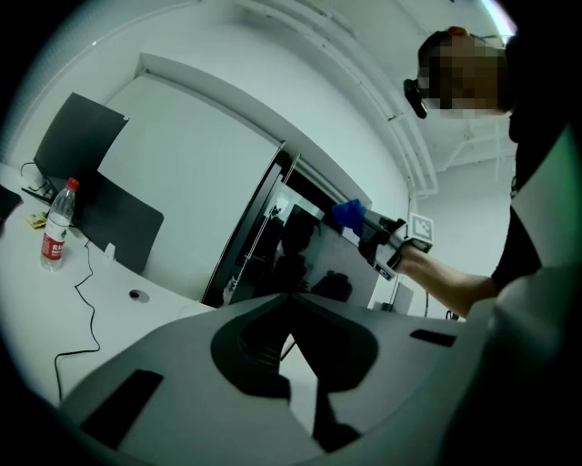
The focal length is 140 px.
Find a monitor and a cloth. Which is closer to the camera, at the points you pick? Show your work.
Monitor: pixel (314, 259), depth ≈ 44.9 cm
Cloth: pixel (347, 214), depth ≈ 35.5 cm
Compare the depths: 35.5 < 44.9
Closer: cloth
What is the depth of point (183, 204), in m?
0.562
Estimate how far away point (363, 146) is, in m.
1.076
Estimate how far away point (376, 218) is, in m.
0.291
